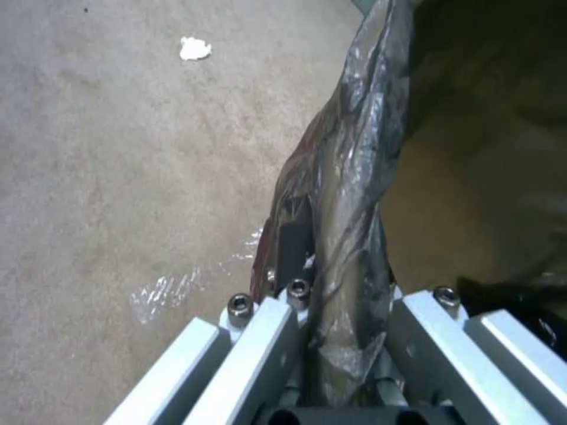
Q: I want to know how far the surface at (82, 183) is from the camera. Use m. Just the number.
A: 0.534
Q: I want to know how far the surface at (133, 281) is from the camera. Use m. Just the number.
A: 0.479
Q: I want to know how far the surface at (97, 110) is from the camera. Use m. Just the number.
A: 0.620
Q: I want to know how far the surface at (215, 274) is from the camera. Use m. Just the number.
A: 0.521
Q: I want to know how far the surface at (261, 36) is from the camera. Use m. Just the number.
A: 0.917
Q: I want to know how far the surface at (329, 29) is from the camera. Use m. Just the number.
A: 1.044
